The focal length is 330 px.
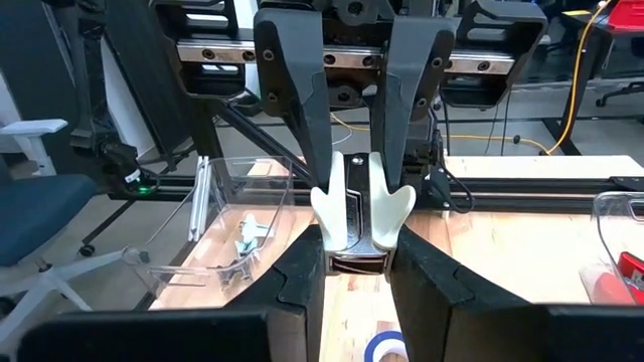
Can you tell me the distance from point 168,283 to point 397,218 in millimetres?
463

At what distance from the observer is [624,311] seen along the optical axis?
3.6 cm

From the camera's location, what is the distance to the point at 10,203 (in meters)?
1.33

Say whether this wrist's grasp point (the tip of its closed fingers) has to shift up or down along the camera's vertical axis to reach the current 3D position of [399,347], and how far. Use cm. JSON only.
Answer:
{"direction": "down", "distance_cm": 16.0}

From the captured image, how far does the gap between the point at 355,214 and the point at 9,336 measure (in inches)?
76.55

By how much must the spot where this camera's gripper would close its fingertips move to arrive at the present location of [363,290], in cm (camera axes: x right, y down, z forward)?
(3.7, 12.8, 32.8)

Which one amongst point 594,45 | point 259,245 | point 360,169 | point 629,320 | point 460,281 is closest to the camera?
point 629,320

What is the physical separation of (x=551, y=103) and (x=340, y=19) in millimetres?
3372

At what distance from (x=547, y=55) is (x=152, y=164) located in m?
4.02

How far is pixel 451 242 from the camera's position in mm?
490

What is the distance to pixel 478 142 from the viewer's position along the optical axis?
2.42 metres

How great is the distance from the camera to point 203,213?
0.59 metres

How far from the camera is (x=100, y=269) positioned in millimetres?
1709

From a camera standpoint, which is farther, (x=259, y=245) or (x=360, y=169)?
(x=259, y=245)

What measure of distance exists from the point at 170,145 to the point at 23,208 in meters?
1.62

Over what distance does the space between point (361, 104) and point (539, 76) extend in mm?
3863

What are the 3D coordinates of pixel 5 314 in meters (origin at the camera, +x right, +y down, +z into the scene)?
(-1.439, 0.595, 1.449)

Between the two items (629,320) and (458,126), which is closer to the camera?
(629,320)

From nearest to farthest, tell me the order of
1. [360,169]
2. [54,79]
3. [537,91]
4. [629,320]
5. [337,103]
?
[629,320] → [360,169] → [337,103] → [54,79] → [537,91]

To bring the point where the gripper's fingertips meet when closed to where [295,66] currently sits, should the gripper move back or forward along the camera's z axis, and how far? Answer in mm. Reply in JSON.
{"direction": "forward", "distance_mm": 29}

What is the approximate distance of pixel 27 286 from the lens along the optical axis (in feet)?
4.89

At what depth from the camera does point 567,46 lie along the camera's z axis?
3.32 metres

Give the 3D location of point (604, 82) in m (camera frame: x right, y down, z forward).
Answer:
(2.465, -0.876, 2.890)

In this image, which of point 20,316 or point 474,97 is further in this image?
point 20,316

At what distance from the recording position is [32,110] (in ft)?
7.07

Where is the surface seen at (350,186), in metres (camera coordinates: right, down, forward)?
(0.008, 0.002, 0.117)

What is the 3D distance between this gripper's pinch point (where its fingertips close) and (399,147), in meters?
0.04
